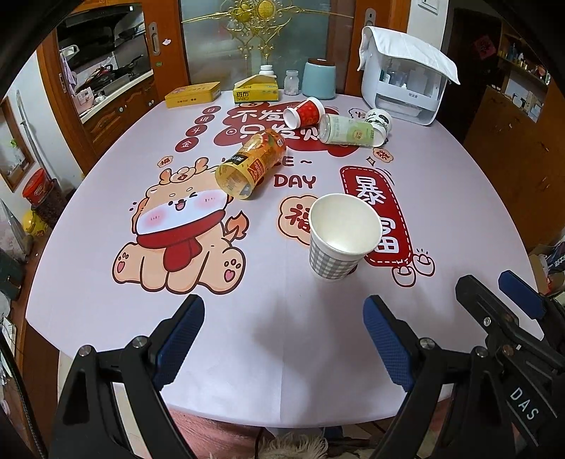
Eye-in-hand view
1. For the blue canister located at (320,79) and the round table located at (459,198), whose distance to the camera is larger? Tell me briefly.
The blue canister is deeper.
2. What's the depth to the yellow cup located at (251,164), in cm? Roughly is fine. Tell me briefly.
The depth is 29 centimeters.
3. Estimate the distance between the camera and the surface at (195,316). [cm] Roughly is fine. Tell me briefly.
10 centimeters from the camera.
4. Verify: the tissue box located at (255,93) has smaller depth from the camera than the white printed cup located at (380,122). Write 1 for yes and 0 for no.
0
